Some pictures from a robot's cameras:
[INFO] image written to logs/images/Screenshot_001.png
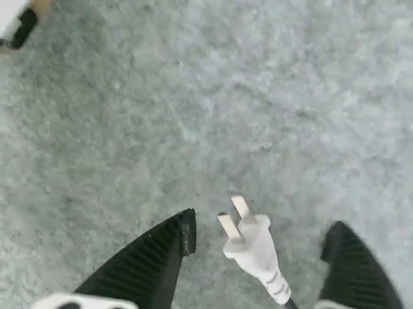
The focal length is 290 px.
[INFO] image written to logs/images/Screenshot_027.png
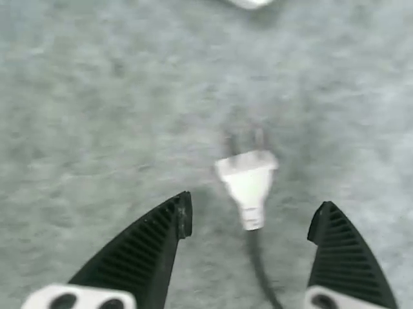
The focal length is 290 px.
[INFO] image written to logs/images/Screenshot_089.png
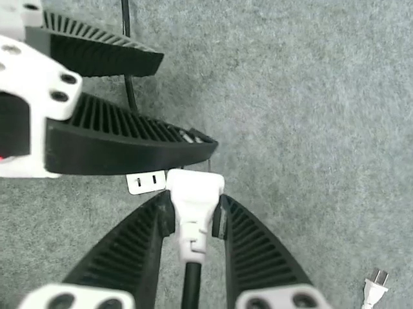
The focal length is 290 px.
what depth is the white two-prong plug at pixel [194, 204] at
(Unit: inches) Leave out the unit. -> 4.8
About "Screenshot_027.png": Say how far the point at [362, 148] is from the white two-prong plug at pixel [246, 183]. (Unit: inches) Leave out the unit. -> 2.2
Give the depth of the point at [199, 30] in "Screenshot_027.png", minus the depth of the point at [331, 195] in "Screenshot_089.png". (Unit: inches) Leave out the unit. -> -7.7
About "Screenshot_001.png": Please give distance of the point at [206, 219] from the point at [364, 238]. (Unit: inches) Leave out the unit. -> 3.0
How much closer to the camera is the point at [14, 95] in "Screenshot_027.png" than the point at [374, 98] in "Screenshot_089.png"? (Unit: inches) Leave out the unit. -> 7.8
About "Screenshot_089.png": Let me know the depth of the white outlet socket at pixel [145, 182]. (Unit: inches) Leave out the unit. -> 9.8
